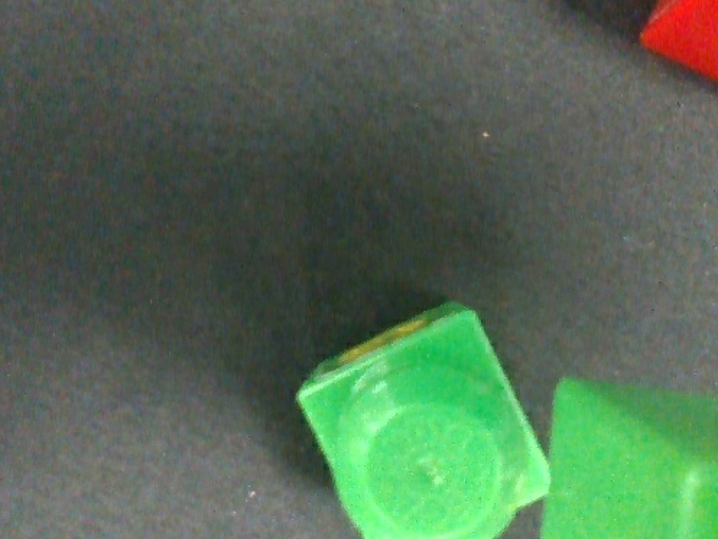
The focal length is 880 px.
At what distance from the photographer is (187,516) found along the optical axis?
17.6 centimetres

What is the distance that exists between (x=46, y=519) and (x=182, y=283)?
54mm

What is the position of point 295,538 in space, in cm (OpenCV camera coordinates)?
(-1.3, 5.3, 17.5)

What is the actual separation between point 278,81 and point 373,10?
0.92 inches

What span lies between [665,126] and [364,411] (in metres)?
0.090

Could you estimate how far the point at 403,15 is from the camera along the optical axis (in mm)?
173

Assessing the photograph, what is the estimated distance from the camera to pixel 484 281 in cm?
17.3

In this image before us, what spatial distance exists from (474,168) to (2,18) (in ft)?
0.321

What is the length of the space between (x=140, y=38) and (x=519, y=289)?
0.090 m

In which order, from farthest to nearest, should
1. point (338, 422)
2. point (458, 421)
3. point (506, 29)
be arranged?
point (506, 29)
point (338, 422)
point (458, 421)

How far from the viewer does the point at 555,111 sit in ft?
0.562

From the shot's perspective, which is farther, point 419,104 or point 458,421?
point 419,104

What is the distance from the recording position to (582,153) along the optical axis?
0.562ft

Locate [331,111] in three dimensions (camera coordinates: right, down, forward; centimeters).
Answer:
(-0.5, -3.1, 17.4)

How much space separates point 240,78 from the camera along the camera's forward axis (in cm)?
17.5

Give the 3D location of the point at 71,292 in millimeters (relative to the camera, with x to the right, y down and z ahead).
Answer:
(-57, 5, 177)

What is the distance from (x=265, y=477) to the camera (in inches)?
6.90

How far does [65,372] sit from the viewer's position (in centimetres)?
17.7

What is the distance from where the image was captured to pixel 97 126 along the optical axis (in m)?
0.176

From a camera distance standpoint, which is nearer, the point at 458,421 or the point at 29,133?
the point at 458,421

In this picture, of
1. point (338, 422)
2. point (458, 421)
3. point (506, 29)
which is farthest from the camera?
point (506, 29)

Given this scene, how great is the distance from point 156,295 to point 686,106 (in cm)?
11.0

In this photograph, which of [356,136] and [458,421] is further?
[356,136]
